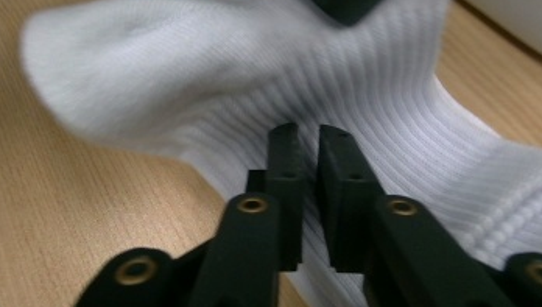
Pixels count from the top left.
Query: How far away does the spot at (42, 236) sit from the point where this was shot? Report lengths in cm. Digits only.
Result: 12.1
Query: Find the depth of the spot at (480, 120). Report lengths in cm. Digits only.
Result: 12.0
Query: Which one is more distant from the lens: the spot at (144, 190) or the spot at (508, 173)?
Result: spot at (144, 190)
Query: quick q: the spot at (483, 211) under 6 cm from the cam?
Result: No
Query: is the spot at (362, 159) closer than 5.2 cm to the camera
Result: No
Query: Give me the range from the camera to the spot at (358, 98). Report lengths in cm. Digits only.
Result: 9.5
